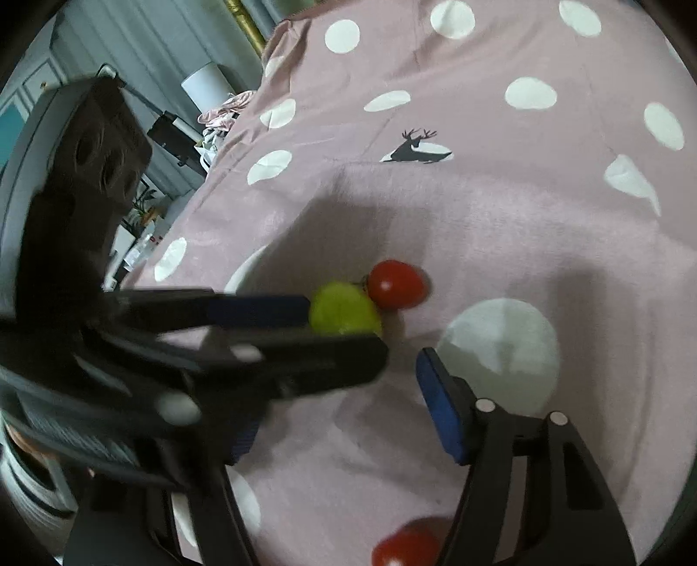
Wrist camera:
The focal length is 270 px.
Q: Compute the depth of the point at <463, 136> in camera coordinates.
A: 8.4 inches
Q: Quick one: depth of the point at <227, 79>?
A: 31.1 inches
Q: Which of the point at <488, 123> and the point at <503, 389> is at the greater distance from the camera?
A: the point at <488, 123>
Q: How far is the point at <432, 331> from me, looking through this camera?
A: 5.4 inches
Q: Of the point at <383, 318> and the point at <351, 256>, which sits deeper in the scene?
A: the point at <351, 256>
Q: how far away is the point at <463, 136> from the point at <488, 123>
A: 1.5 inches
